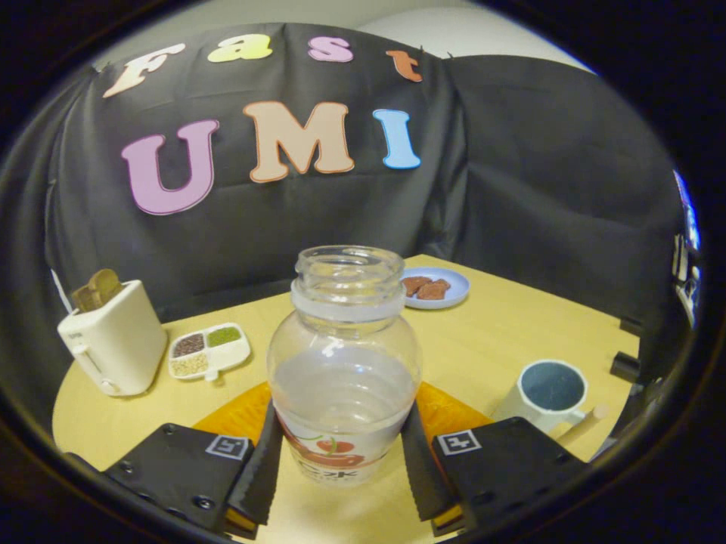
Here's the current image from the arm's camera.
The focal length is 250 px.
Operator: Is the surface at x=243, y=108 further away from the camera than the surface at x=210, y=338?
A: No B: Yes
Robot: B
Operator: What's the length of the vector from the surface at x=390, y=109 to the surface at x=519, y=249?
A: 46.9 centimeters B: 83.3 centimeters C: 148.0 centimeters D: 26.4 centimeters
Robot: B
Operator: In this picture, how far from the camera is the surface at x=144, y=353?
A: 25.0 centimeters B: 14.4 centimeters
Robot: A
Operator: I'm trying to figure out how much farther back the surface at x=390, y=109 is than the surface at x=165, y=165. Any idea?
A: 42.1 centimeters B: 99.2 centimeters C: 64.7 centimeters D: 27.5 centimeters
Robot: D
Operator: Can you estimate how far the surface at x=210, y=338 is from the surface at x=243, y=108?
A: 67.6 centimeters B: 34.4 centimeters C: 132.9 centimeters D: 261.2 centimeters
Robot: A
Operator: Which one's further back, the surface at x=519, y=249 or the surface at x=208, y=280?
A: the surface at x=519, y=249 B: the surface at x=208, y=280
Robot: A
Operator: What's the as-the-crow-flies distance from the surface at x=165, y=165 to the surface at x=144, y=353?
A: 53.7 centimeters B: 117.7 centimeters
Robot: A
